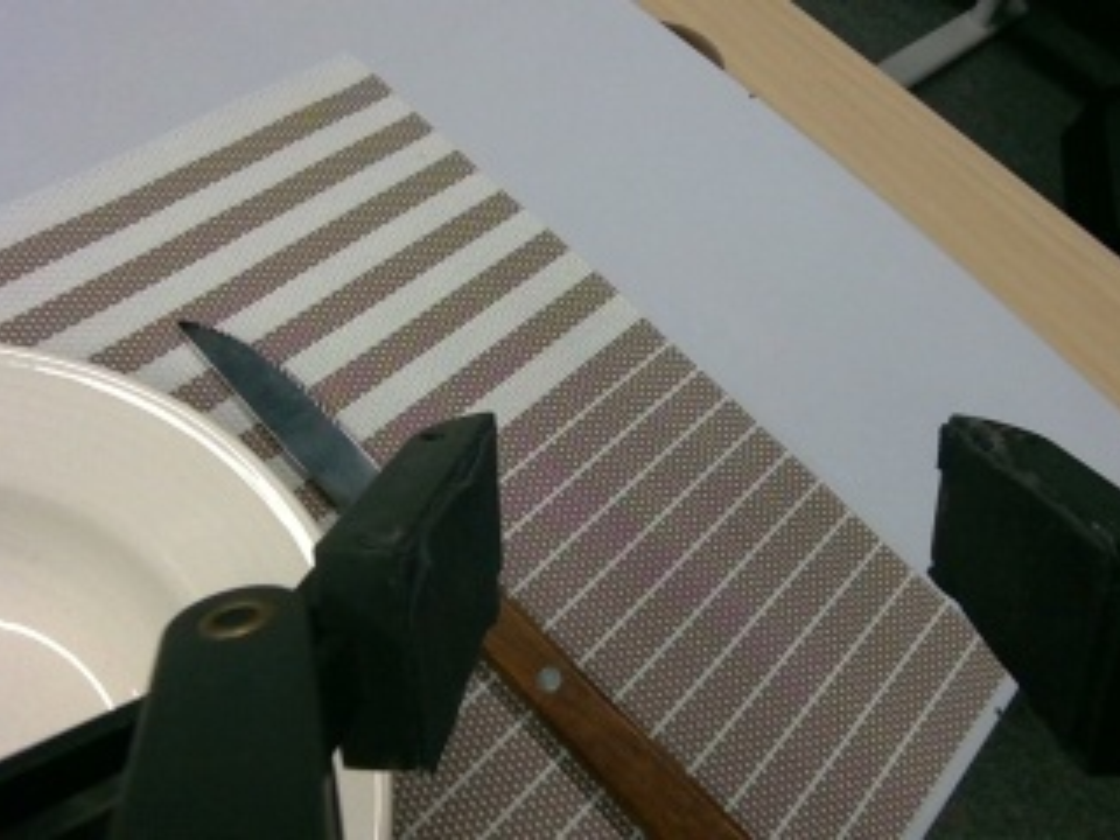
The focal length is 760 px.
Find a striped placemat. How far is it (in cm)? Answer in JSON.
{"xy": [302, 222], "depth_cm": 23.9}
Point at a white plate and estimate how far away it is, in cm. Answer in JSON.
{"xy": [99, 512], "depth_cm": 16.6}
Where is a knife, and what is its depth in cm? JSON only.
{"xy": [666, 803], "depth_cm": 17.5}
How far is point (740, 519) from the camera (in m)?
0.222
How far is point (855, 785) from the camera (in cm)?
19.6
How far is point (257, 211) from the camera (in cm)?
23.7
